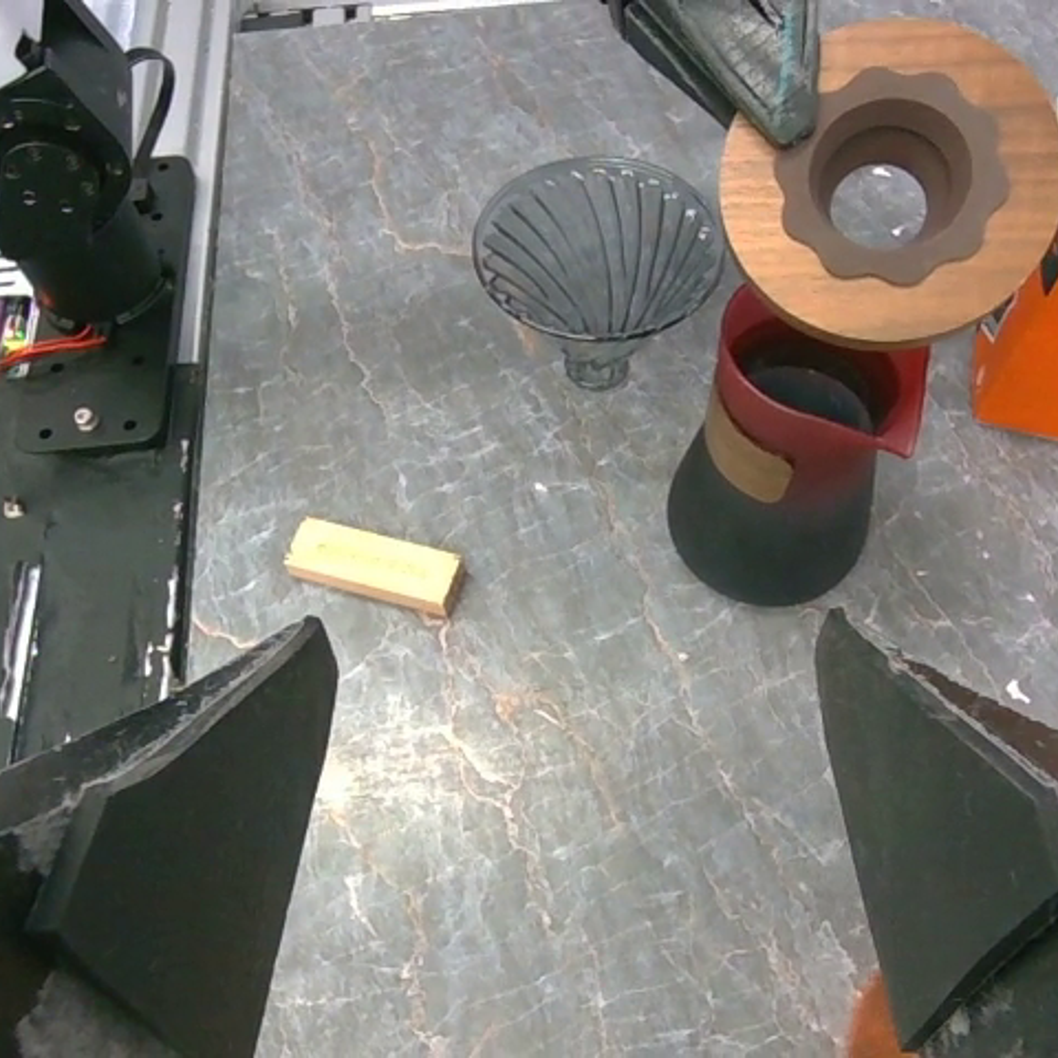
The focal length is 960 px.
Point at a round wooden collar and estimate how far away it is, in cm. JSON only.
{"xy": [968, 133], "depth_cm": 27.6}
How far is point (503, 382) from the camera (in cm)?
48.1
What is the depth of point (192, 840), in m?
0.094
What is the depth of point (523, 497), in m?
0.449
